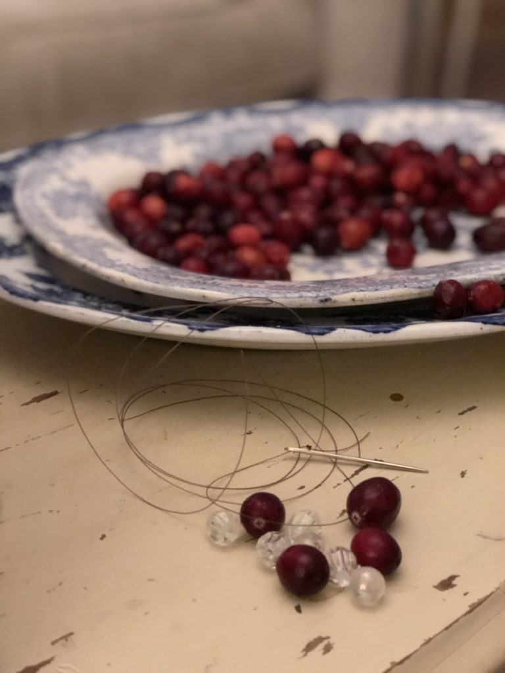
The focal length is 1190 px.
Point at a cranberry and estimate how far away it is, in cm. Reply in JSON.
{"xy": [303, 570], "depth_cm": 35.8}
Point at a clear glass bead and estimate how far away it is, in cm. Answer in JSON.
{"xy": [367, 585], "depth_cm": 35.8}
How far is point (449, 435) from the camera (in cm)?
43.2
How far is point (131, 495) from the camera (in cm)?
40.3
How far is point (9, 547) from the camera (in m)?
0.380
